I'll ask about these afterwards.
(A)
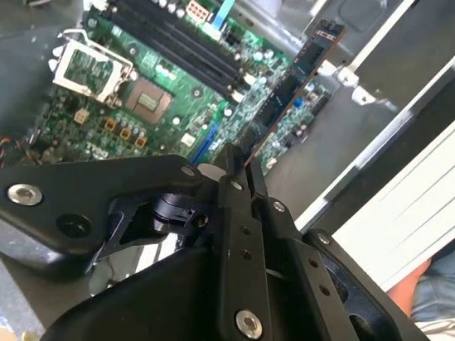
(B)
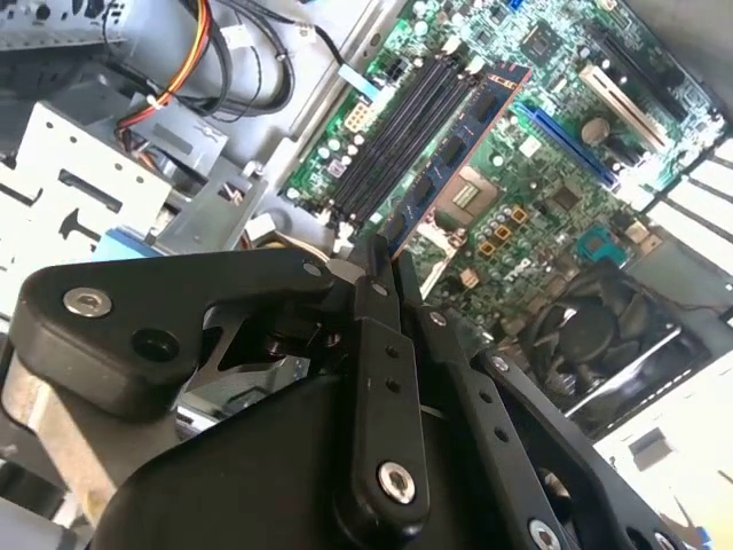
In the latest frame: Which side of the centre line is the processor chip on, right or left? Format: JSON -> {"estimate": "right"}
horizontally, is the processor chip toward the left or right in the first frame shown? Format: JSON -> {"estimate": "left"}
